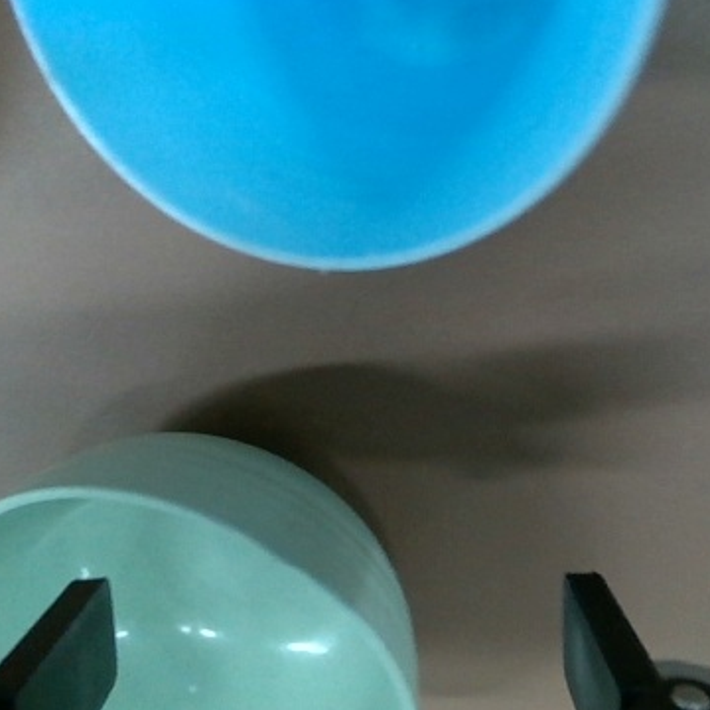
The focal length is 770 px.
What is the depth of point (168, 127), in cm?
11.6
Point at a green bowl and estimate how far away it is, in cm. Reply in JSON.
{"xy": [261, 610], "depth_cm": 25.3}
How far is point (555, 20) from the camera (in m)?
0.15
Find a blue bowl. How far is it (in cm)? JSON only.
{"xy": [340, 46], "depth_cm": 15.9}
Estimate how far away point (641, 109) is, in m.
0.16
